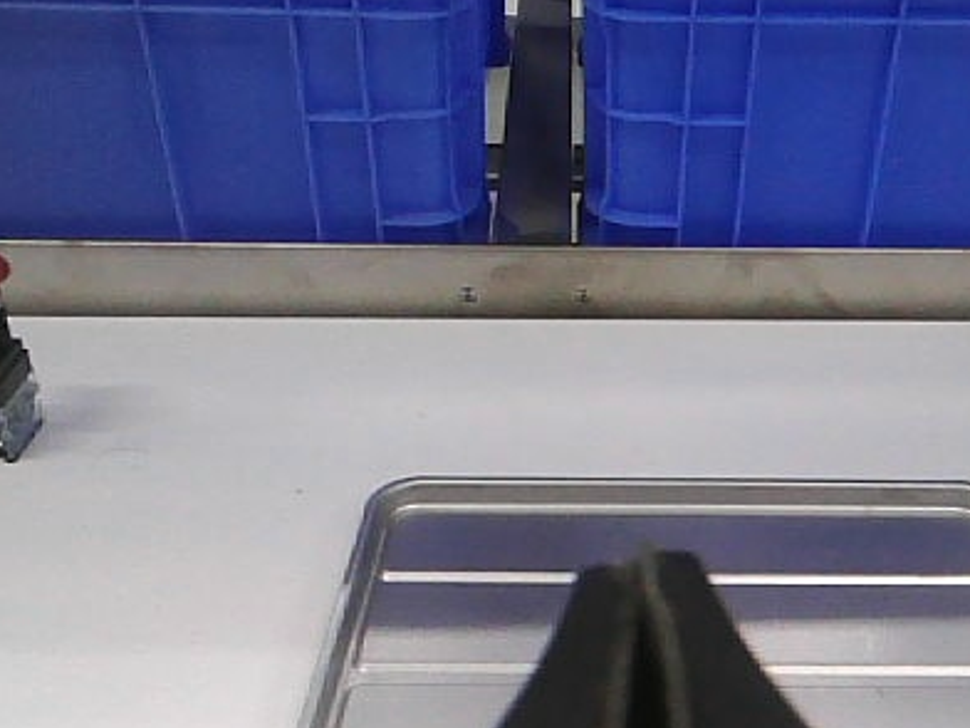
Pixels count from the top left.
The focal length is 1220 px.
Measured only along the gripper's pointing direction, how far away from the fingertips is the silver-grey tray at (904, 607)?
Around 0.250 m forward.
Need the left-right offset of the silver-grey tray at (904, 607) wrt the fingertips.
I'd say 0.090 m to the right.
